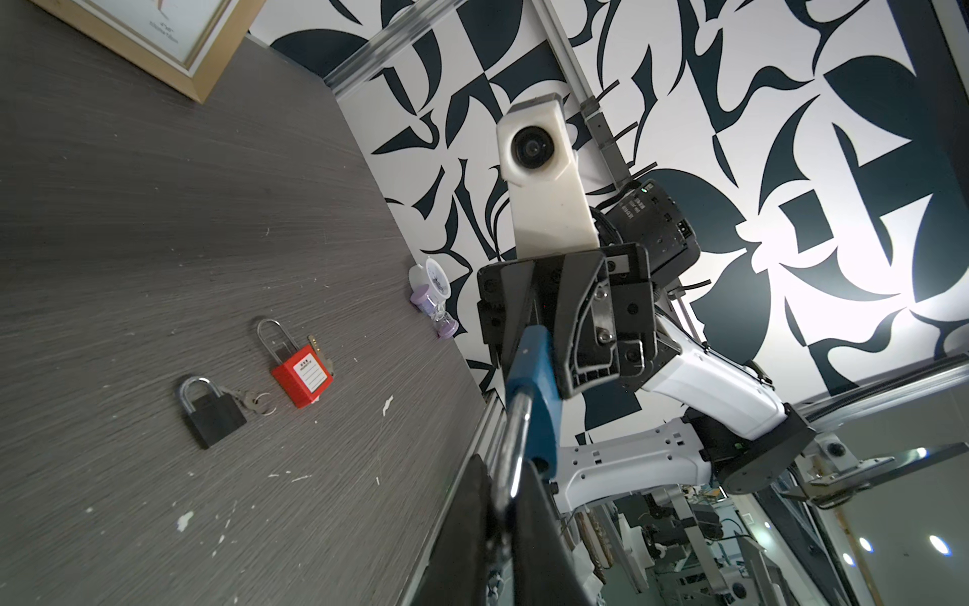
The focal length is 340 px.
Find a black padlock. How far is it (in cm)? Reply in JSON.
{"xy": [217, 417], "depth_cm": 26.1}
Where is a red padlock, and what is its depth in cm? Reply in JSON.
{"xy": [304, 377], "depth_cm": 33.4}
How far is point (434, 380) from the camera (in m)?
0.588
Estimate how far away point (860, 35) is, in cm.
57.0
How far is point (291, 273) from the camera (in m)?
0.400
